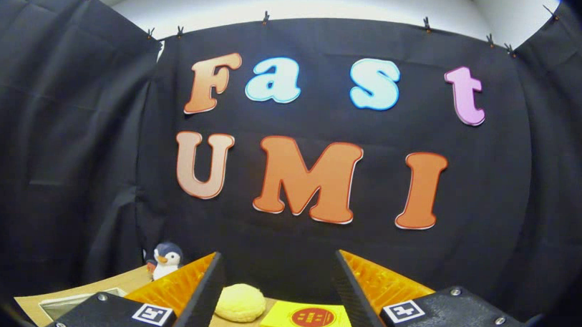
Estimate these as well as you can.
<question>Please determine how far apart pixel [159, 54] and pixel [470, 86] are. (in m)</question>
<answer>1.722 meters</answer>
<question>Please determine how far apart pixel [270, 167] and pixel [268, 110] are. (in m)</question>
<answer>0.269 meters</answer>
<question>Please determine how far apart pixel [288, 240] and pixel [318, 298] are. (in m)</question>
<answer>0.295 meters</answer>
